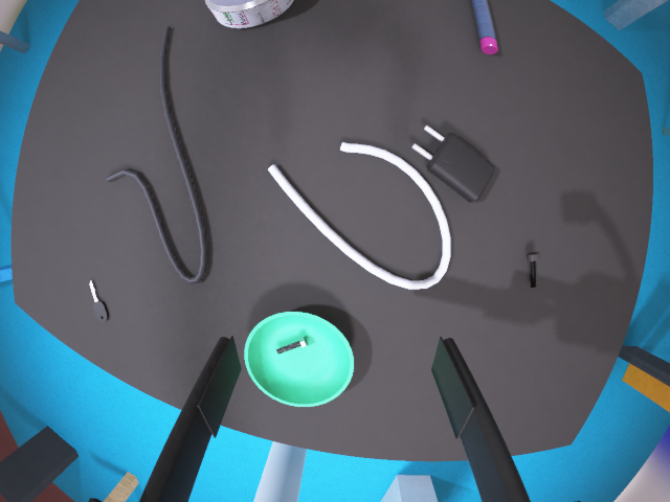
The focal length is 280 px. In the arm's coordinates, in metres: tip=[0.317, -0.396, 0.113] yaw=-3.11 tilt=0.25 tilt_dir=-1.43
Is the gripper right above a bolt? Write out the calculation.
Bolt: pixel (293, 345)
Spot straight below the gripper: (340, 288)
Gap right in the picture ≈ -0.036 m
Gap up in the picture ≈ -0.047 m
Picture right, in the arm's axes = (cos(yaw), sin(yaw)) = (cos(-3.11), sin(-3.11)) = (-1.000, -0.032)
Picture up, in the arm's axes = (-sin(yaw), cos(yaw)) = (0.032, -1.000)
Move = gap right * picture right + gap up * picture up = -0.036 * (-1.000, -0.032) + (-0.047) * (0.032, -1.000) = (0.034, 0.048) m
Goal = tip + move = (0.317, -0.396) + (0.034, 0.048) = (0.351, -0.348) m
Distance to move = sqrt(0.034^2 + 0.048^2) = 0.059 m
Lined up (within 0.02 m)? 0.059 >= 0.02, so no
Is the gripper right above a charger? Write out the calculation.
Charger: pixel (459, 165)
Spot straight below the gripper: (340, 288)
Gap right in the picture ≈ 0.088 m
Gap up in the picture ≈ 0.096 m
Picture right, in the arm's axes = (cos(yaw), sin(yaw)) = (cos(-3.11), sin(-3.11)) = (-1.000, -0.032)
Picture up, in the arm's axes = (-sin(yaw), cos(yaw)) = (0.032, -1.000)
Move = gap right * picture right + gap up * picture up = 0.088 * (-1.000, -0.032) + 0.096 * (0.032, -1.000) = (-0.085, -0.099) m
Goal = tip + move = (0.317, -0.396) + (-0.085, -0.099) = (0.232, -0.495) m
Distance to move = sqrt((-0.085)^2 + (-0.099)^2) = 0.130 m
Lined up (within 0.02 m)? 0.130 >= 0.02, so no
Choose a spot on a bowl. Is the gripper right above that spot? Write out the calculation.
Bowl: pixel (298, 365)
Spot straight below the gripper: (340, 288)
Gap right in the picture ≈ -0.034 m
Gap up in the picture ≈ -0.069 m
Picture right, in the arm's axes = (cos(yaw), sin(yaw)) = (cos(-3.11), sin(-3.11)) = (-1.000, -0.032)
Picture up, in the arm's axes = (-sin(yaw), cos(yaw)) = (0.032, -1.000)
Move = gap right * picture right + gap up * picture up = -0.034 * (-1.000, -0.032) + (-0.069) * (0.032, -1.000) = (0.032, 0.070) m
Goal = tip + move = (0.317, -0.396) + (0.032, 0.070) = (0.349, -0.326) m
Distance to move = sqrt(0.032^2 + 0.070^2) = 0.077 m
Lined up (within 0.02 m)? 0.077 >= 0.02, so no
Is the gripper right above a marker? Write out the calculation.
Marker: pixel (485, 26)
Spot straight below the gripper: (340, 288)
Gap right in the picture ≈ 0.134 m
Gap up in the picture ≈ 0.241 m
Picture right, in the arm's axes = (cos(yaw), sin(yaw)) = (cos(-3.11), sin(-3.11)) = (-1.000, -0.032)
Picture up, in the arm's axes = (-sin(yaw), cos(yaw)) = (0.032, -1.000)
Move = gap right * picture right + gap up * picture up = 0.134 * (-1.000, -0.032) + 0.241 * (0.032, -1.000) = (-0.126, -0.245) m
Goal = tip + move = (0.317, -0.396) + (-0.126, -0.245) = (0.191, -0.641) m
Distance to move = sqrt((-0.126)^2 + (-0.245)^2) = 0.276 m
Lined up (within 0.02 m)? 0.276 >= 0.02, so no
